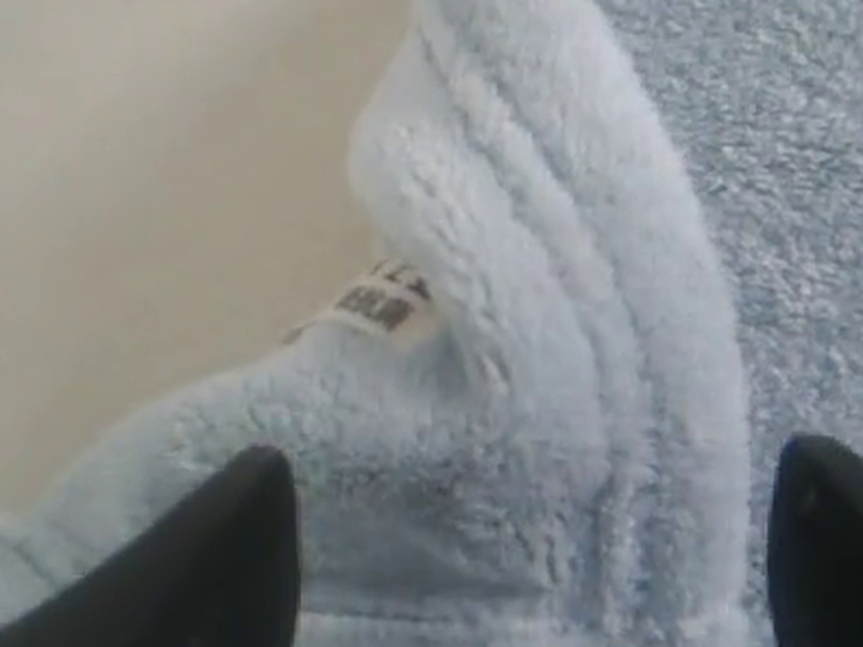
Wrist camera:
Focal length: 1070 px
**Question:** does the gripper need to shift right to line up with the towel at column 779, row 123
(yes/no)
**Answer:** yes

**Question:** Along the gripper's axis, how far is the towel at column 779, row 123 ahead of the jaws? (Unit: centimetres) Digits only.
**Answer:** 9.1

